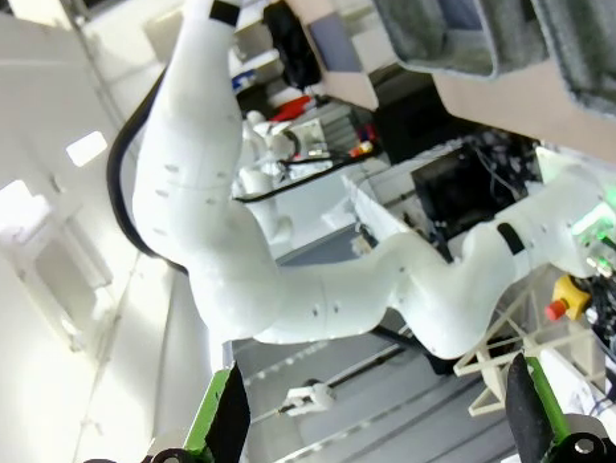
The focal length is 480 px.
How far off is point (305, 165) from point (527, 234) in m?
1.451

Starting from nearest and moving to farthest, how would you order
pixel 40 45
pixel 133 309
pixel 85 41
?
pixel 133 309, pixel 40 45, pixel 85 41

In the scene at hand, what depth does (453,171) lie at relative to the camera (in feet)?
8.962

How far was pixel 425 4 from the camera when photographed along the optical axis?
2.194ft

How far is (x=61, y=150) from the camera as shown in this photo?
137.95 inches

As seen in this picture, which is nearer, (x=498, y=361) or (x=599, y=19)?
(x=599, y=19)

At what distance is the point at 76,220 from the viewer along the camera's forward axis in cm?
321.8

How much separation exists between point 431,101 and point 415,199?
135.8cm

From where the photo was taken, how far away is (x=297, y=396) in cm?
207.8

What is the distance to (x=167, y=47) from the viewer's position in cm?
529.8

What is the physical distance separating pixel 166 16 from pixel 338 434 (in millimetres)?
4789

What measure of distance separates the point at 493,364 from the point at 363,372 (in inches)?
81.49

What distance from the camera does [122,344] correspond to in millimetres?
2947

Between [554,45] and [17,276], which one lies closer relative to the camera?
[554,45]

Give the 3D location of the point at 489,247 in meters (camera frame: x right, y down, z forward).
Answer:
(0.277, 0.023, 0.710)

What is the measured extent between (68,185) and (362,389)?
2899 millimetres

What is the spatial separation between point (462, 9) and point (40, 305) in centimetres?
246.1

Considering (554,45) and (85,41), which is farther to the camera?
(85,41)

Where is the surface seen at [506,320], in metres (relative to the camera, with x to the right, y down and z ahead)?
(1.049, 0.468, 2.405)

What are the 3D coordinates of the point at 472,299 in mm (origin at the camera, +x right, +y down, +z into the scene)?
(238, 97, 675)

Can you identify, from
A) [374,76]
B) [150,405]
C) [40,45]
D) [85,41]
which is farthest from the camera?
[85,41]

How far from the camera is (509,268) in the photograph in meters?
0.708

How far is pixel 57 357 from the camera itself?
7.289 feet
